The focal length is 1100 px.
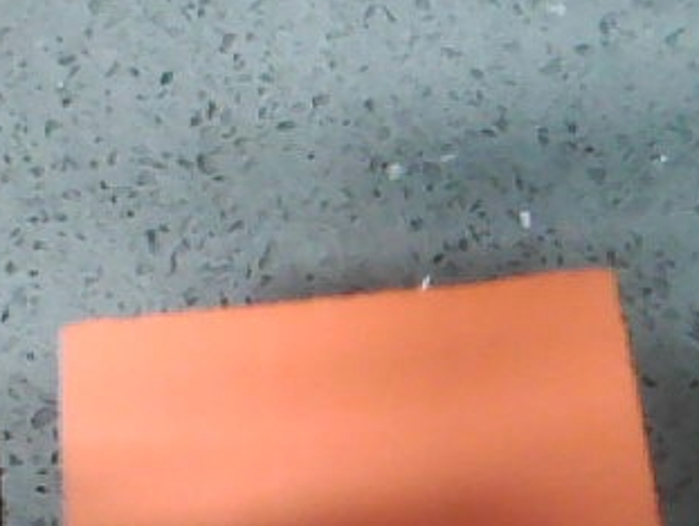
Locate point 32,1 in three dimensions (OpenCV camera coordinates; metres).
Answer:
(-0.056, -0.046, 0.195)

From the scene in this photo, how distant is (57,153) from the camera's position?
0.187 meters

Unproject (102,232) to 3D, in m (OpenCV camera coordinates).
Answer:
(-0.041, -0.005, 0.183)

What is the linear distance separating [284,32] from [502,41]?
38 millimetres

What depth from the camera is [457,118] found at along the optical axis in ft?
0.620

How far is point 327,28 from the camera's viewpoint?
0.636ft

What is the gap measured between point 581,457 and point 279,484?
31mm

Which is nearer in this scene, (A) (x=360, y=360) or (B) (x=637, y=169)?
(A) (x=360, y=360)

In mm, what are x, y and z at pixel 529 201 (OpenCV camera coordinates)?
(30, -10, 185)

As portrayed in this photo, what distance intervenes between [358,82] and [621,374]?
91 mm

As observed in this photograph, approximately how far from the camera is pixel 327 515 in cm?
11.1

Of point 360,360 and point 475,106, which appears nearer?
point 360,360

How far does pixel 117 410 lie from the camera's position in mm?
115

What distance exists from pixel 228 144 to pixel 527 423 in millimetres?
91

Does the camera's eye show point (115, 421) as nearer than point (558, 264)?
Yes

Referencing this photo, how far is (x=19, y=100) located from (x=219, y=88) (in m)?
0.034

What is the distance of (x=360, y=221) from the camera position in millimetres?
184

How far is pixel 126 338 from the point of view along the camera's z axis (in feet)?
0.385

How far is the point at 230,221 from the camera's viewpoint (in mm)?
184

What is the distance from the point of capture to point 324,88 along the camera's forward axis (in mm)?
191
